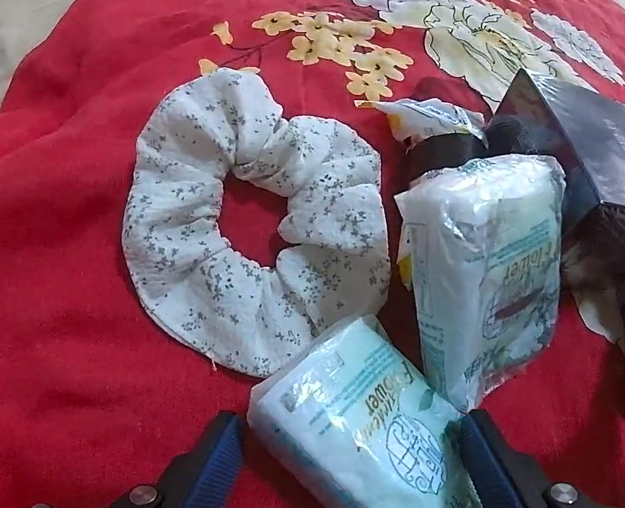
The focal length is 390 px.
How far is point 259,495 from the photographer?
0.101 metres

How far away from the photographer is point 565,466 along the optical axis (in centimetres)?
11.3

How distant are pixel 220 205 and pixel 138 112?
0.065 metres

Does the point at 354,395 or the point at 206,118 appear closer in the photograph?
the point at 354,395

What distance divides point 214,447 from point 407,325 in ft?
0.252

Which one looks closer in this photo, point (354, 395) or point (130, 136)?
point (354, 395)

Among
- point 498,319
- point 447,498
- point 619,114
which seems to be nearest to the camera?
point 447,498

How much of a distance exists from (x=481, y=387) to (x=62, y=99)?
25.2cm

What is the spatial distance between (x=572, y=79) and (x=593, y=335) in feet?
0.692

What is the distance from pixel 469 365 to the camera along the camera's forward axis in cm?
10.8

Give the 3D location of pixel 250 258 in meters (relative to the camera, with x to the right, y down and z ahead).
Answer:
(-0.022, 0.001, 0.137)

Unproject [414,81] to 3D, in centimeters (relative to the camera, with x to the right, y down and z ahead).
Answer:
(5.3, -9.8, 19.6)

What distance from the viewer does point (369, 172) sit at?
147 millimetres

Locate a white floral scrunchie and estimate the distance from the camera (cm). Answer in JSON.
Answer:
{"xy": [188, 252], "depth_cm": 12.5}

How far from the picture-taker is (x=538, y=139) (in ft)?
0.420

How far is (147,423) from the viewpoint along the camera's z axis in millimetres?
108

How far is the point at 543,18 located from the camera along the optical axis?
0.292 metres

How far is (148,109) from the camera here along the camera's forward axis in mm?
154

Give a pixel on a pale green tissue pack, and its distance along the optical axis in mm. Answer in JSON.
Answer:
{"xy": [372, 442], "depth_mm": 88}
